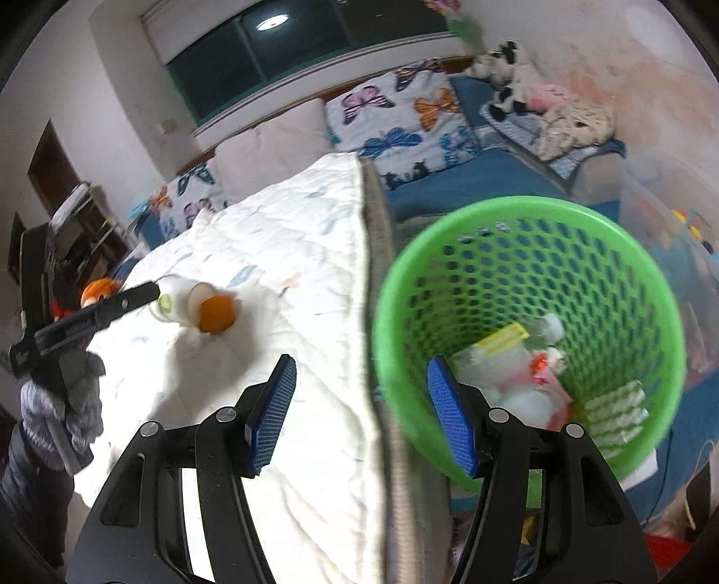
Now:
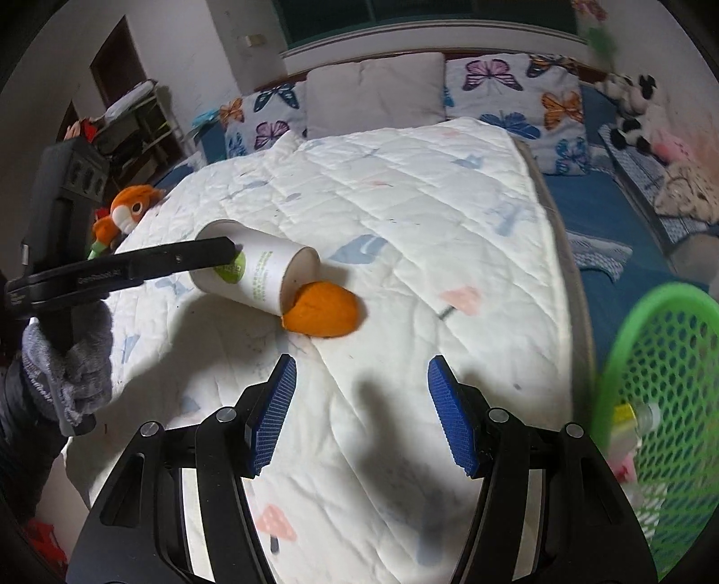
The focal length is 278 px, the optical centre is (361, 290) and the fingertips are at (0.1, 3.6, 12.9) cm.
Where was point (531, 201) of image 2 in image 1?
[355, 202]
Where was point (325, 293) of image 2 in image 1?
[214, 301]
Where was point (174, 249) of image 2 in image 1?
[119, 297]
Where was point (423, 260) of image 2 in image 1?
[275, 268]
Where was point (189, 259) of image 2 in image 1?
[131, 303]
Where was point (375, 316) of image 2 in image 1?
[246, 307]
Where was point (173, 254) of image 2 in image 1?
[120, 301]
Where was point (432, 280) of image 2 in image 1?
[278, 277]
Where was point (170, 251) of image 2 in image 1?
[118, 299]
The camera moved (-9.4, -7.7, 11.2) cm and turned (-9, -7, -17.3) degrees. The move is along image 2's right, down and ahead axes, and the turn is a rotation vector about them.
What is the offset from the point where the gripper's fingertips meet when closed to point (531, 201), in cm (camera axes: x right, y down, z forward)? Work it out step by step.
In image 1: (355, 202)
Lens distortion: too large to triangulate
Estimated depth: about 23.4 cm
Right of the camera: about 17.3 cm
Down from the camera: about -9.1 cm
Offset = (right, down, depth) - fingertips = (17.3, -9.1, 23.4) - (0.1, 3.6, 12.9) = (17.2, -12.7, 10.5) cm
Is that point where the fingertips would close? no
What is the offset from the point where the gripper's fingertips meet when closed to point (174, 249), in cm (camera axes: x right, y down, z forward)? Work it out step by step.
In image 1: (119, 297)
Lens distortion: too large to triangulate
Estimated depth: about 13.7 cm
Right of the camera: about -11.2 cm
Down from the camera: about -2.5 cm
Offset = (right, down, depth) - fingertips = (-11.2, -2.5, 13.7) - (0.1, 3.6, 12.9) = (-11.3, -6.1, 0.8) cm
Is that point where the fingertips would close? no
